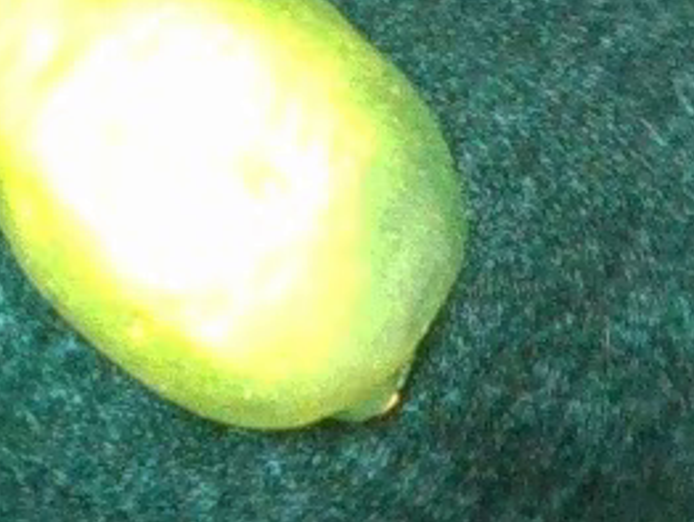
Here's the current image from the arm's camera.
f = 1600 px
Query: How much deeper does pixel (549, 208) sit in the image than pixel (210, 213)?
Result: approx. 7.9 centimetres
Query: Based on this photo, what's the distance between pixel (549, 208) and pixel (525, 247)?
Result: approx. 0.8 centimetres
Query: How far from pixel (123, 75) is pixel (64, 56)?
Result: approx. 0.9 centimetres
